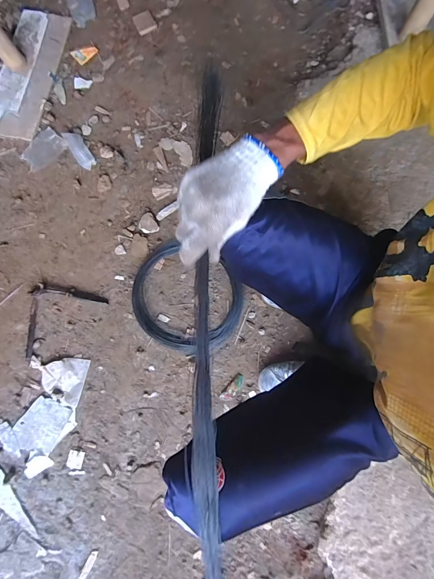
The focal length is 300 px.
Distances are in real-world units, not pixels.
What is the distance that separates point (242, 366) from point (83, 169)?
79.9 centimetres

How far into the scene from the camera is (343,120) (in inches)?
13.23

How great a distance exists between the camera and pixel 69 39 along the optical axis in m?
1.073

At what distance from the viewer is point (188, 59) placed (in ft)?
3.284

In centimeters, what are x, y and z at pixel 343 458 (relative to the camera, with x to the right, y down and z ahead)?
(17.4, 22.4, 41.4)

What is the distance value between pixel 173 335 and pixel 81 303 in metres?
0.287

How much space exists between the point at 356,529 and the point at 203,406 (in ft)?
2.113

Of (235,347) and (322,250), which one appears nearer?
(322,250)

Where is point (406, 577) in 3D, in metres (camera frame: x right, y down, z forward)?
(0.437, 0.648, 0.709)

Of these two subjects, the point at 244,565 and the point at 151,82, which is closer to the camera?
the point at 244,565

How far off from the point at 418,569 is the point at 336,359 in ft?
2.030

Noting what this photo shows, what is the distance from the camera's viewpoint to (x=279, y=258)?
484mm

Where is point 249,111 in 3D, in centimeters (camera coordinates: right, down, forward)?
(11.4, -59.7, 94.8)

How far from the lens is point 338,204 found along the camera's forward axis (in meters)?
0.816

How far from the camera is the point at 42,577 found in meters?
0.825

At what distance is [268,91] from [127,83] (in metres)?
0.491

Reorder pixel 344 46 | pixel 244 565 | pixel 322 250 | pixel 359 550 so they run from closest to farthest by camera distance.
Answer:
pixel 322 250, pixel 359 550, pixel 244 565, pixel 344 46

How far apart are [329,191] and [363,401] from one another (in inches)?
23.41

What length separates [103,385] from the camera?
865 mm

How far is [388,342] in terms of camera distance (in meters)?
0.401

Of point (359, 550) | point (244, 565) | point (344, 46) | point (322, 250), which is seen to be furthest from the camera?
point (344, 46)

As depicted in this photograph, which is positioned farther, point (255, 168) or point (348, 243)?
point (348, 243)

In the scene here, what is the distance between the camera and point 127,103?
1021mm
